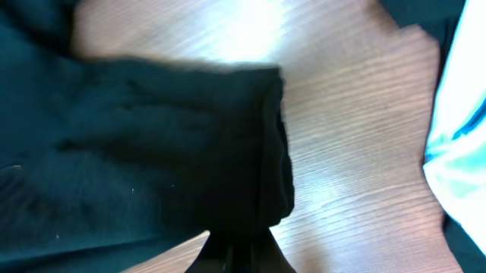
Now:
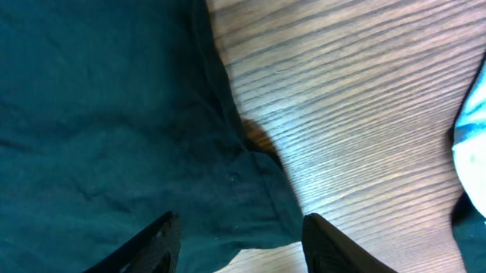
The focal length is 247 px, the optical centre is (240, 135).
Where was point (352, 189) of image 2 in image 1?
[364, 193]
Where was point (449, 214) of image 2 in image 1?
[439, 226]
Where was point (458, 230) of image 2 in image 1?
[449, 240]
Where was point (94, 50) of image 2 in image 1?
[236, 101]
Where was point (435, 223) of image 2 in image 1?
[431, 232]
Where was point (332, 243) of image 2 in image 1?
on the gripper
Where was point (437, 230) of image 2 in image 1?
[434, 240]
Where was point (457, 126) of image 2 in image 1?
[425, 155]
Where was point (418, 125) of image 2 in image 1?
[401, 153]
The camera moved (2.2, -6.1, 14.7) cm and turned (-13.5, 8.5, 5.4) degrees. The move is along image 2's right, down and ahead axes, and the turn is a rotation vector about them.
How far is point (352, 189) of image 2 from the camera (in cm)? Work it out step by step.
Match in image 1: (364, 193)
Lens distortion: small
Corrected for the turn = (364, 193) rotated by (13.5, -8.5, -5.4) degrees = (321, 123)
Shift in y = 123 − 189 = -66 px
Pixels from centre = 123 − 135 = -12 px
Depth = (focal length × move down − pixels from centre × move ahead) / shift = (247 × (-6.1) − (-12) × 14.7) / (-66) = (-1506.7 − (-176.4)) / (-66) = -1330.3 / (-66) = 20.2 cm
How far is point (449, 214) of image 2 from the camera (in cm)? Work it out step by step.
Match in image 1: (439, 226)
Lens distortion: small
Corrected for the turn = (439, 226) rotated by (13.5, -8.5, -5.4) degrees = (382, 144)
Shift in y = 144 − 214 = -70 px
Pixels from centre = 144 − 135 = 9 px
Depth = (focal length × move down − pixels from centre × move ahead) / shift = (247 × (-6.1) − 9 × 14.7) / (-70) = (-1506.7 − 132.3) / (-70) = -1639 / (-70) = 23.4 cm
